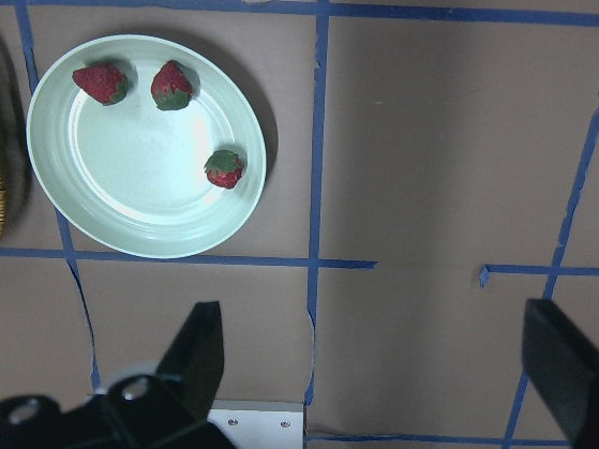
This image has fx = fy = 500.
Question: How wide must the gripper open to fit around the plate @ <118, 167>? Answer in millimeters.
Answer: Just about 193 mm.

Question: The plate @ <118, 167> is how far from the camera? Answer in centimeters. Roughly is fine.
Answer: Its depth is about 44 cm.

